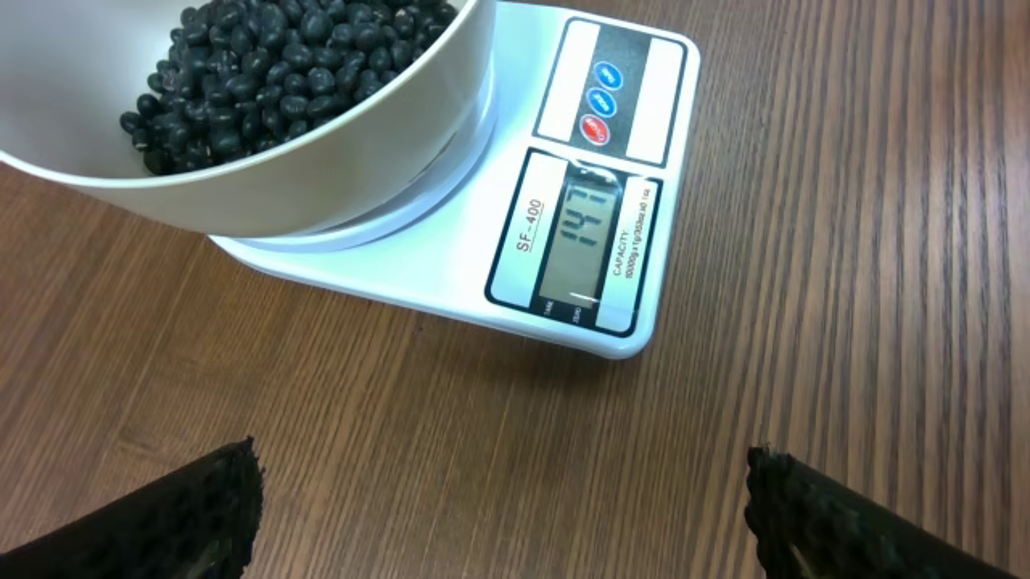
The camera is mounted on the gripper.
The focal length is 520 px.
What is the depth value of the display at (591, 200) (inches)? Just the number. 8.1
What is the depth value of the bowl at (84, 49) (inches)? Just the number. 7.5
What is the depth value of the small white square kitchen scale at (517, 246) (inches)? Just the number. 7.8
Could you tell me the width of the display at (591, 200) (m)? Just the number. 0.020
